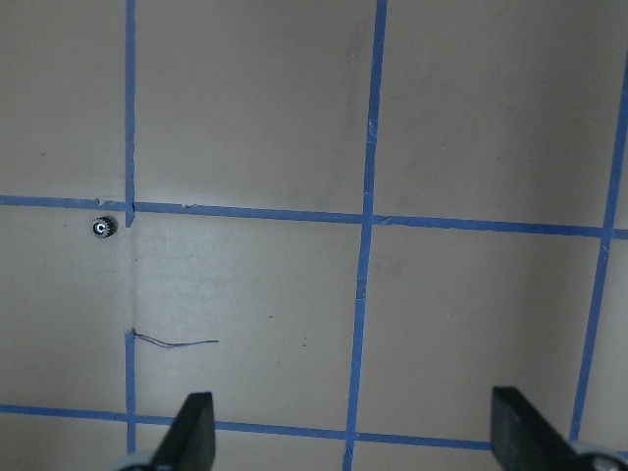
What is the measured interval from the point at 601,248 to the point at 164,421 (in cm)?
50.0

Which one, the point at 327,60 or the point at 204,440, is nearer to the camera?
the point at 204,440

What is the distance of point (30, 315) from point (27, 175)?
0.154m

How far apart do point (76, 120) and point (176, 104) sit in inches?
4.16

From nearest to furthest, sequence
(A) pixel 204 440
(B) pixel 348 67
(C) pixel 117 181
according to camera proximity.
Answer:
(A) pixel 204 440 < (B) pixel 348 67 < (C) pixel 117 181

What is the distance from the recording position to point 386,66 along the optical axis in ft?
1.443

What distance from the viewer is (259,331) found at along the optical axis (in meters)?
0.489

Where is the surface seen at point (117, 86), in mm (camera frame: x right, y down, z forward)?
(-199, -149, 456)

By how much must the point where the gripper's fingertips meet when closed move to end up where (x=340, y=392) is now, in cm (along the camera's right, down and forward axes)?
(1.4, 11.2, 33.5)

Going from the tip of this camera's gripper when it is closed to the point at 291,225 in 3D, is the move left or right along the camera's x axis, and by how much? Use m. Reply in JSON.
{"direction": "left", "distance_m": 0.037}

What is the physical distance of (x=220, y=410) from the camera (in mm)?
506

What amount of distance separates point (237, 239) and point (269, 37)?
202 millimetres

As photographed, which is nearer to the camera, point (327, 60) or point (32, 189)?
point (327, 60)

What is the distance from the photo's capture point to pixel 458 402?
489 millimetres

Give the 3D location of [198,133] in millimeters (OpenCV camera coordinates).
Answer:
(-118, -102, 460)

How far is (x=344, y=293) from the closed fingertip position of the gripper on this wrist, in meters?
0.318

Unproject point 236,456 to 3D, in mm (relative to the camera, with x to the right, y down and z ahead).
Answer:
(-89, 249, 514)

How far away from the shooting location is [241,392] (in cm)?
50.1

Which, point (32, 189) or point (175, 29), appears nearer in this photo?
point (175, 29)

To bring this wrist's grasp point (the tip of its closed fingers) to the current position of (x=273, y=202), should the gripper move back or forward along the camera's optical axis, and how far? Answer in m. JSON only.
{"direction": "forward", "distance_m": 0.306}

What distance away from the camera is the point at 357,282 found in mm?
475

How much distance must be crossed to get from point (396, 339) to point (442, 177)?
6.86 inches

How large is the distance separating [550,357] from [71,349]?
51.7cm

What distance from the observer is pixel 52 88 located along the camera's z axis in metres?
0.460

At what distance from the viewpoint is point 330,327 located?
0.484 metres

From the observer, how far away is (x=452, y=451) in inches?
19.62

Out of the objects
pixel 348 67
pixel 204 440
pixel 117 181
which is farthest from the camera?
pixel 117 181
